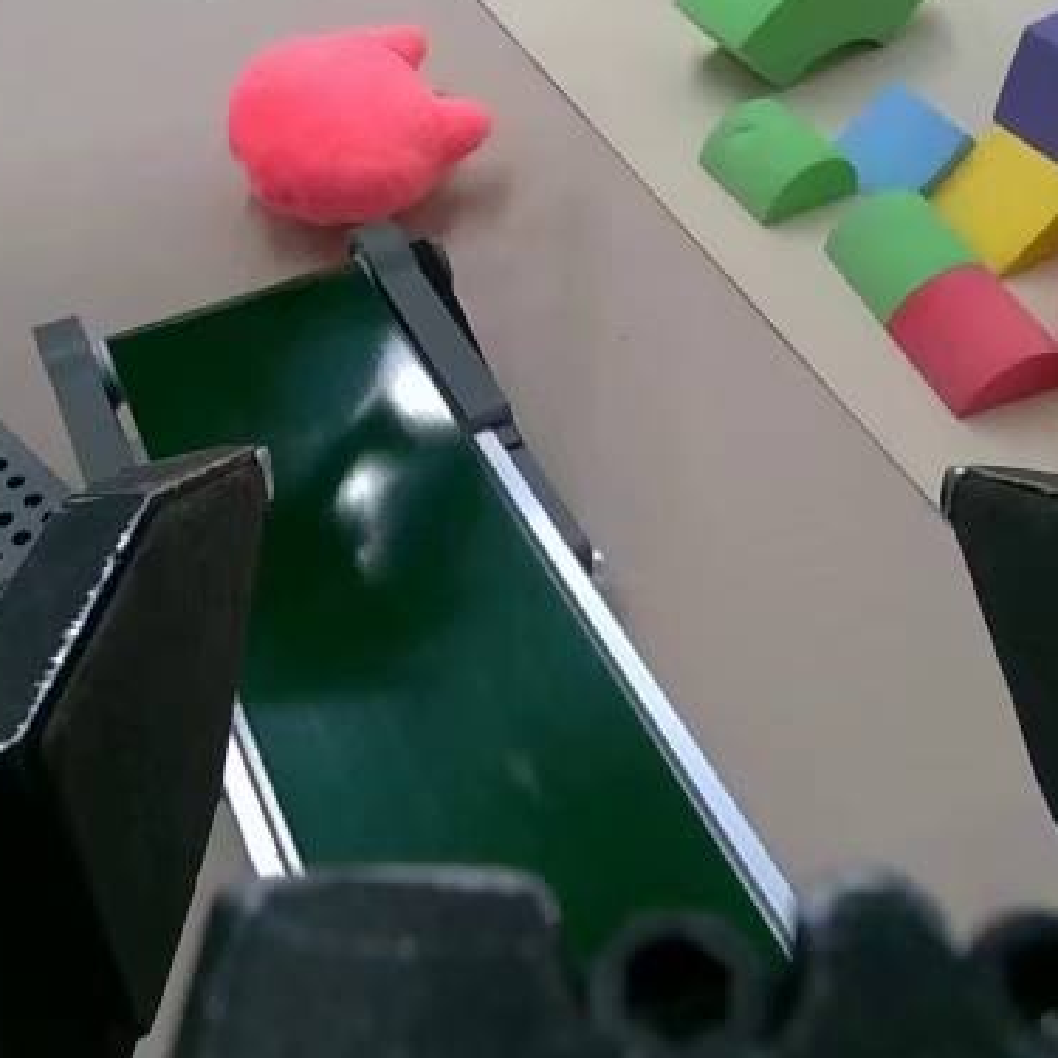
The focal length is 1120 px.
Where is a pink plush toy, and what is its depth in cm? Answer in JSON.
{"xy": [339, 134], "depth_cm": 42.0}
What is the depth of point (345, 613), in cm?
29.3
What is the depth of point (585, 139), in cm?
51.3
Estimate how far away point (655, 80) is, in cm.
52.5
